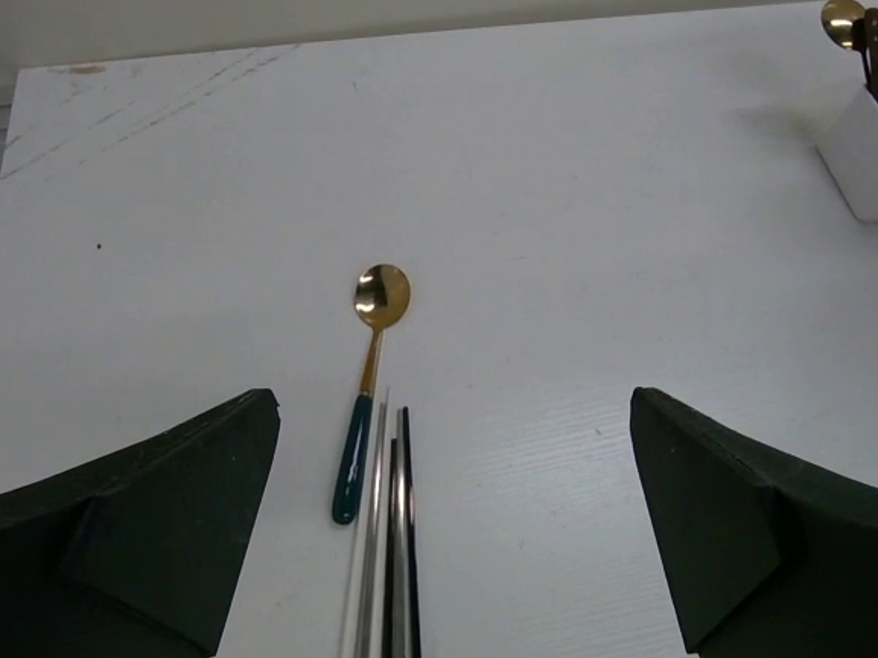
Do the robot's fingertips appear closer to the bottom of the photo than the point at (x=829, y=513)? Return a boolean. False.
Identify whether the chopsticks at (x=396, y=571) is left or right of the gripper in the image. Left, I think.
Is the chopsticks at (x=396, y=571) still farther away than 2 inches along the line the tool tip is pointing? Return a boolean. False
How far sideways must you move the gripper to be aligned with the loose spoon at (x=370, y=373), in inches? 2.6 inches left, more or less.
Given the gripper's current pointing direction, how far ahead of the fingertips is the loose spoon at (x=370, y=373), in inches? 6.3 inches ahead.
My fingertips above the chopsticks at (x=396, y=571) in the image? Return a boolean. True.
